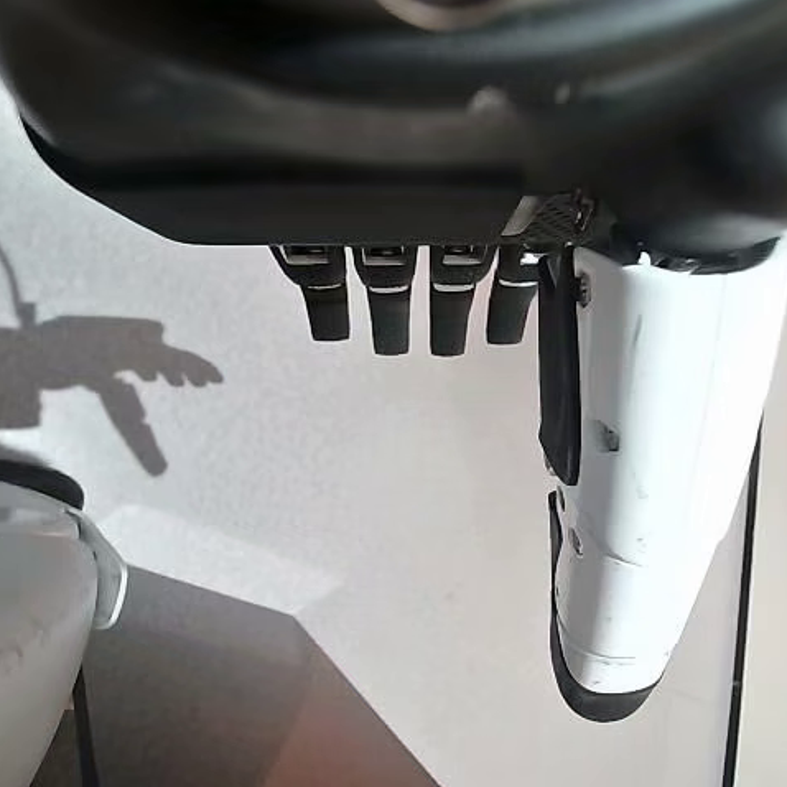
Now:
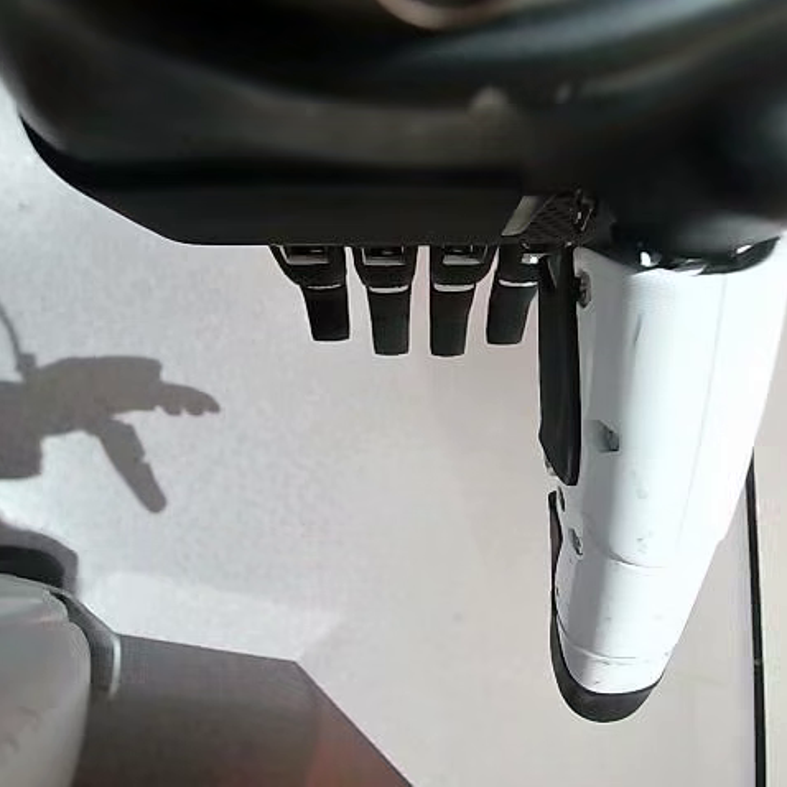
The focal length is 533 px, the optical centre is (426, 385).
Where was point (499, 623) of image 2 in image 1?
[492, 608]
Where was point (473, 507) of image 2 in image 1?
[480, 492]
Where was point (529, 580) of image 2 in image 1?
[526, 571]
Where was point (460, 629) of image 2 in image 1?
[454, 609]
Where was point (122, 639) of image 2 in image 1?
[130, 570]
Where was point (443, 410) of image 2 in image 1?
[462, 392]
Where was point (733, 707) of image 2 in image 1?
[708, 724]
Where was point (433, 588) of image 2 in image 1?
[433, 565]
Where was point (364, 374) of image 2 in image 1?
hidden
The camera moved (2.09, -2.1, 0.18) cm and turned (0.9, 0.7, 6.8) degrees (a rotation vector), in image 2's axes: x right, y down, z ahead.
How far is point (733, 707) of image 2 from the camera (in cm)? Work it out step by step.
In image 1: (708, 724)
Lens distortion: small
With the camera's turn undone = (708, 724) rotated by (-0.9, -0.7, -6.8) degrees = (741, 698)
Shift in y = 698 − 707 = -9 px, too small to triangulate
Depth ≈ 130.5 cm
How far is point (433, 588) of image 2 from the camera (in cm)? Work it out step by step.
In image 1: (433, 565)
Lens distortion: small
With the camera's turn undone = (433, 565) rotated by (-0.9, -0.7, -6.8) degrees = (448, 573)
Shift in x = 448 − 433 = 15 px
Pixels from centre = 448 − 426 = 22 px
Depth = (focal length × move right − pixels from centre × move ahead) ÷ shift = (533 × 2.09 − 22 × 0.18) ÷ 15 = (1113.97 − 3.96) ÷ 15 = 1110.01 ÷ 15 = 74.0 cm
